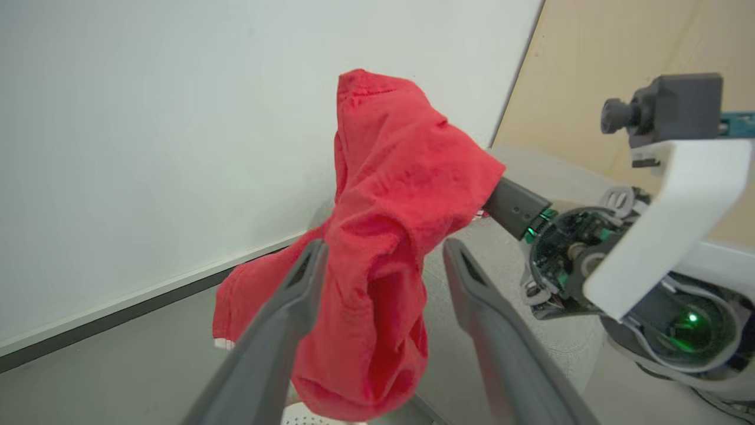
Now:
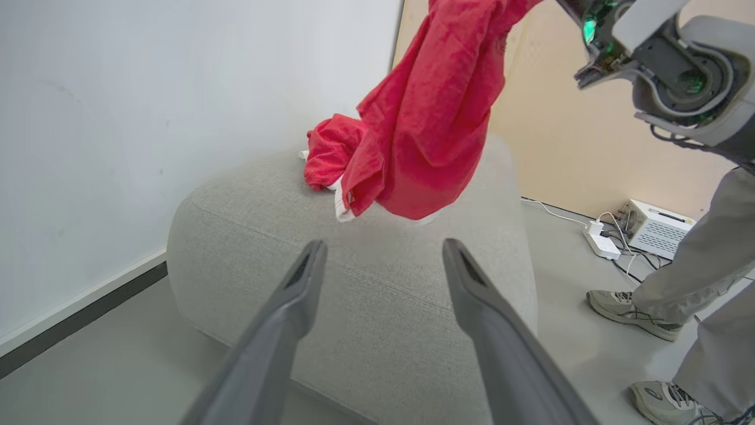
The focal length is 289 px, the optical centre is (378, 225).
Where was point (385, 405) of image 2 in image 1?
[437, 399]
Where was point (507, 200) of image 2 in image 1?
hidden
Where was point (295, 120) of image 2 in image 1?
hidden
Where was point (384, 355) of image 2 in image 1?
[442, 355]
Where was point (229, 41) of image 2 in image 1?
hidden
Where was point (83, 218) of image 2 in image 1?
[253, 213]
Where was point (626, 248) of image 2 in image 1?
out of view
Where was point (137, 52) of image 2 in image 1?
[306, 105]
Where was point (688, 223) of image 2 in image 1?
out of view
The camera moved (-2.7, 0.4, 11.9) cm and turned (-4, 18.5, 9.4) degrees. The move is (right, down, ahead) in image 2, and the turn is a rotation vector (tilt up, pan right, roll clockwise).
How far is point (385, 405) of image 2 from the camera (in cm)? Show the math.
In image 1: (437, 399)
Lens distortion: small
Corrected for the turn = (437, 399) rotated by (4, -18.5, -9.4) degrees = (367, 365)
Disparity in y = 365 − 405 = -40 px
Pixels from centre = 365 − 225 = 140 px
Depth = (focal length × move down − pixels from centre × move ahead) / disparity = (289 × 0.4 − 140 × 11.9) / (-40) = (115.6 − 1666) / (-40) = -1550.4 / (-40) = 38.8 cm
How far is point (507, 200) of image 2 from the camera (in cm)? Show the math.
In image 1: hidden, so can't triangulate
Estimated depth ≈ 55.4 cm
